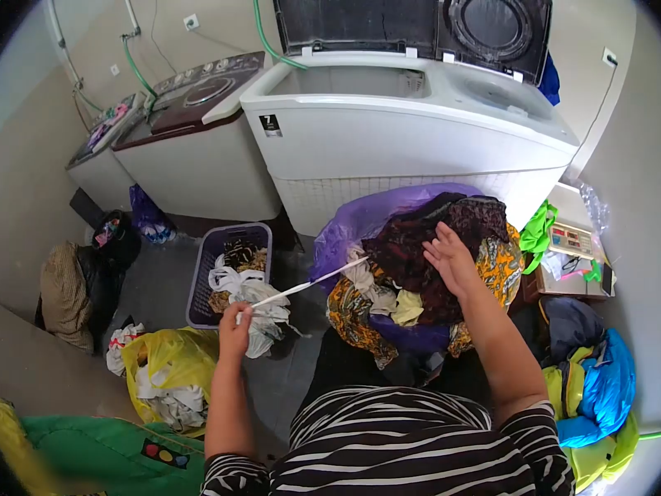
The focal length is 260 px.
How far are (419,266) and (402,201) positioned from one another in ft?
0.518

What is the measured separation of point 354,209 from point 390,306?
0.836ft

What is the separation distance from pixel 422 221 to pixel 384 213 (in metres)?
0.094

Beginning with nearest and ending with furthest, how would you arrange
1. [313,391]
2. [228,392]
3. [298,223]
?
[228,392]
[313,391]
[298,223]

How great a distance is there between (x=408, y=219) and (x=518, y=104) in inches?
21.28

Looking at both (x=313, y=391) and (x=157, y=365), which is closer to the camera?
(x=313, y=391)

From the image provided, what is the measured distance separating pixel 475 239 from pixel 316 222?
0.683 m

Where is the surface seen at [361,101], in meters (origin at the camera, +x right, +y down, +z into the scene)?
(0.069, -0.340, 0.515)

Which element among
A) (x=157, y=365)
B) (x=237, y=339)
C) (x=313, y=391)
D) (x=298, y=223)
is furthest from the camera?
(x=298, y=223)

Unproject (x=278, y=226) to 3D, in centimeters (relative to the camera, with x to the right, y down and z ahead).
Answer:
(-30.6, -12.8, 147.7)

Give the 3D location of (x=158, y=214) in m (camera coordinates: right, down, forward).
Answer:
(-1.206, -0.240, 1.472)

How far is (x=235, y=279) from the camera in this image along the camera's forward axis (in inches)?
44.95

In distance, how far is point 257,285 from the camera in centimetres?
101.5

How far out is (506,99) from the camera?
52.3 centimetres

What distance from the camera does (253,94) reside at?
0.600m

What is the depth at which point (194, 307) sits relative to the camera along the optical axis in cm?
110.2

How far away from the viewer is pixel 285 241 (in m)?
1.491

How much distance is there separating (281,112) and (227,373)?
24.19 inches

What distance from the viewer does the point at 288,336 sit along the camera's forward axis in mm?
1239

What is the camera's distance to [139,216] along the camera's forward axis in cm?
140.3

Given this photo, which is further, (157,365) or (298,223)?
(298,223)

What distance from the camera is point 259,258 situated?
4.052ft

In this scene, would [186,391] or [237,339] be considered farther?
[186,391]
